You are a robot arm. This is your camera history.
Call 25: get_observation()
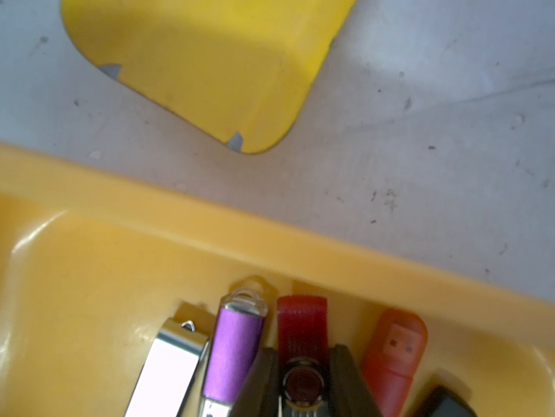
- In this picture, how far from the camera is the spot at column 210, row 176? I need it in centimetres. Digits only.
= 10.4
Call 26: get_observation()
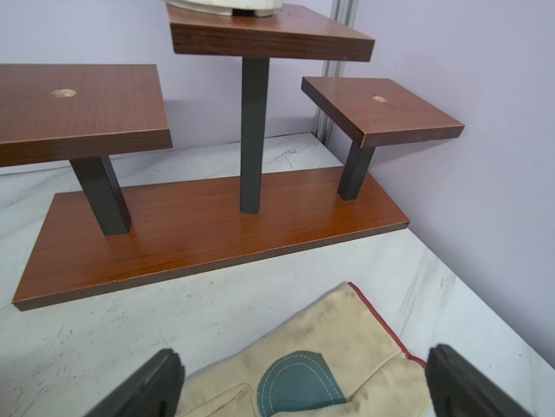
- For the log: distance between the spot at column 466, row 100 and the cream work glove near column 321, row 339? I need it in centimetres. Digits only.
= 31.3
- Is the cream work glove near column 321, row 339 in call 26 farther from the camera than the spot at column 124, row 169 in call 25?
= yes
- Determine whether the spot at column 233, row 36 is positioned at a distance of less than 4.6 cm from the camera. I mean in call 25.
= no
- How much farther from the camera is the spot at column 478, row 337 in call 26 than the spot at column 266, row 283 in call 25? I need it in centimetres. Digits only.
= 18.1
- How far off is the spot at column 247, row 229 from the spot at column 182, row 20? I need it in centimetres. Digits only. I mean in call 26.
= 22.8
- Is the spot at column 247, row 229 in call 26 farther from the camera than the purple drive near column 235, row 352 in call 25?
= yes
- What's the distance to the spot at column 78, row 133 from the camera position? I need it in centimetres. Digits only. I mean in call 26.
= 19.9
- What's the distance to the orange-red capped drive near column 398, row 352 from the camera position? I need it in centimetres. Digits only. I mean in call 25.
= 9.1
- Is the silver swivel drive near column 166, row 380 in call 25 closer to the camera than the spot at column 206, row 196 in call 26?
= yes
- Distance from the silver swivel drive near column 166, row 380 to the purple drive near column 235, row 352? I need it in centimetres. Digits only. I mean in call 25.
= 2.9
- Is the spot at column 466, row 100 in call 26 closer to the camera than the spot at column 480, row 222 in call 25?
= no
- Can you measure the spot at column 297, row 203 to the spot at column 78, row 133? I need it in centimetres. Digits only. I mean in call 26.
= 26.3
